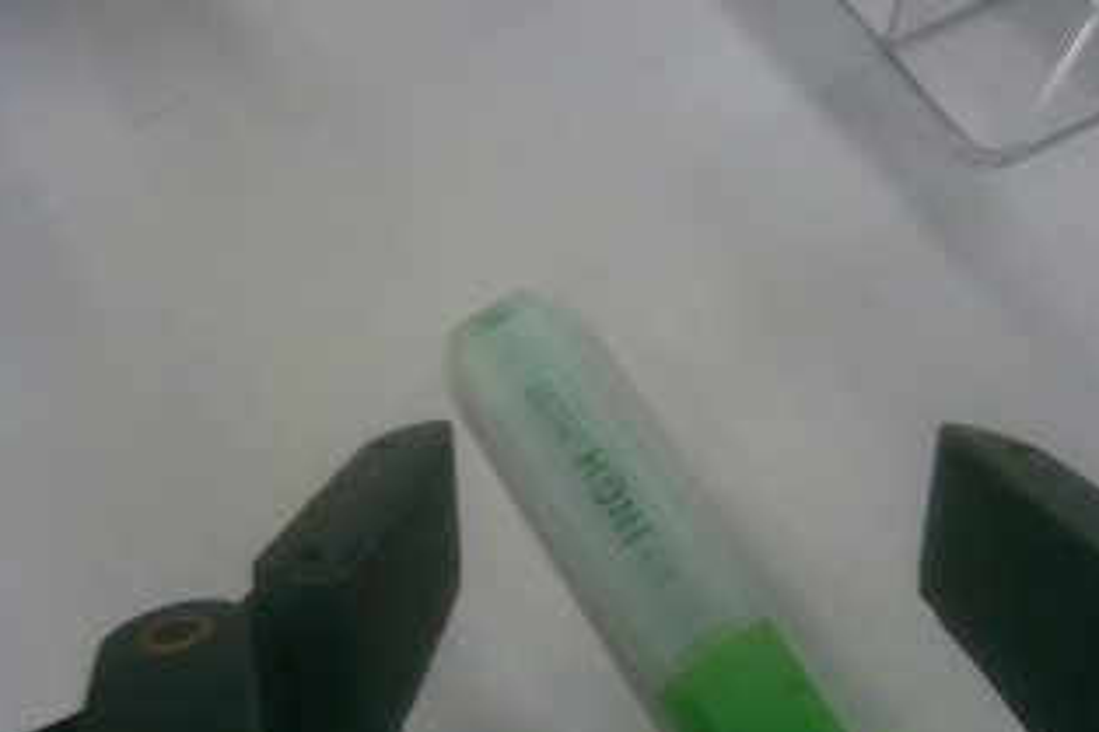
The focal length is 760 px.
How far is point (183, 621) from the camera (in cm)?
6.6
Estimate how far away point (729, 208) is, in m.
0.18
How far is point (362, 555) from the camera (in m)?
0.07
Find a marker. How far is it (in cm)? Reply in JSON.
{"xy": [642, 544], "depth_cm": 13.5}
